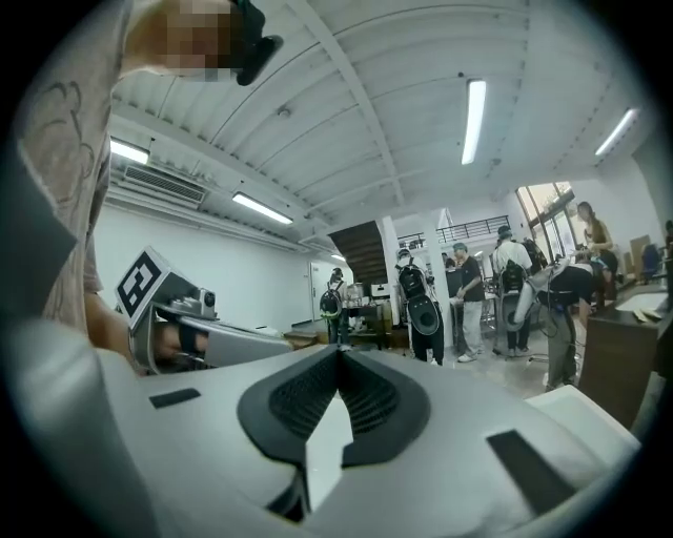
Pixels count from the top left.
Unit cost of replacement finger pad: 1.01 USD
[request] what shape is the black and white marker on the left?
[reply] The marker is square.
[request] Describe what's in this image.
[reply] A fisheye view from a gripper with grey and black jaws shows a white-walled workshop-like room with several people standing around, some wearing backpack-like gear, and a black and white marker on another device at left.
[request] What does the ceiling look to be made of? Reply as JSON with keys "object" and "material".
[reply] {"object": "ceiling", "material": "corrugated metal"}
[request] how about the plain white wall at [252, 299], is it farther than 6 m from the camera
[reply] No
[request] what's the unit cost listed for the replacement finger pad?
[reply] 1.01 USD
